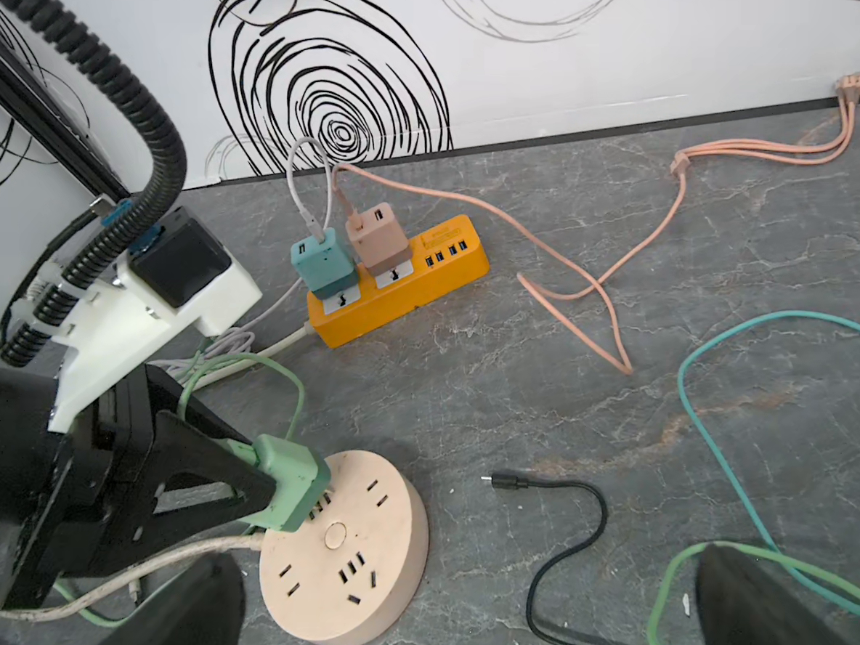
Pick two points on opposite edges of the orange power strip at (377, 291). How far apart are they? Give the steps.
Actual size ≈ 15.6 cm
Edges: (312, 324), (480, 241)
Apparent size = sqrt((480 - 312)^2 + (324 - 241)^2) = 187 px
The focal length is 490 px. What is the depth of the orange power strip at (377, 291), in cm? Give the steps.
Depth = focal length * actual size / apparent size = 490 * 15.6 / 187 = 40.9 cm
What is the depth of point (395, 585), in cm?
27.0
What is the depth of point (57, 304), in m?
0.19
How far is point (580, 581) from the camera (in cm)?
26.8
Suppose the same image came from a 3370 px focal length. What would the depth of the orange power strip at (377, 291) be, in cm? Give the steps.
Depth = focal length * actual size / apparent size = 3370 * 15.6 / 187 = 281.1 cm
